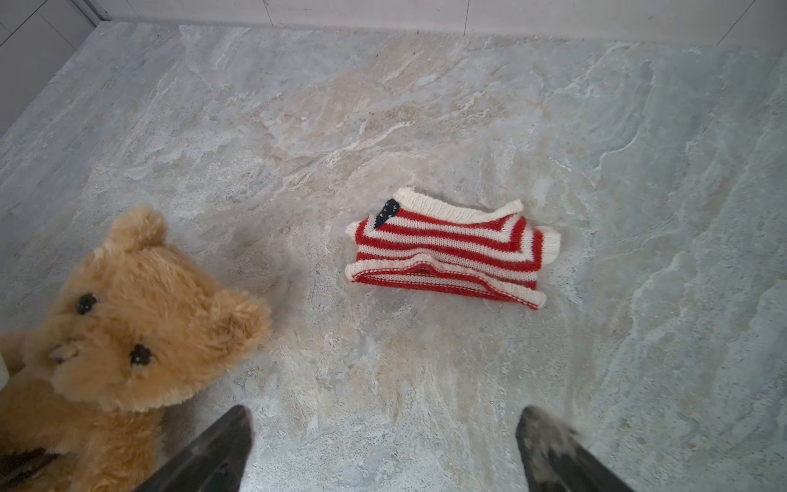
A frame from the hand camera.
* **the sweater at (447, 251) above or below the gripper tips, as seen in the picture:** above
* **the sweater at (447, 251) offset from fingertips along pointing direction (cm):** 19
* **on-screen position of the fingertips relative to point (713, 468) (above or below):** above
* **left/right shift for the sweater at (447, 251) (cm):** right by 7
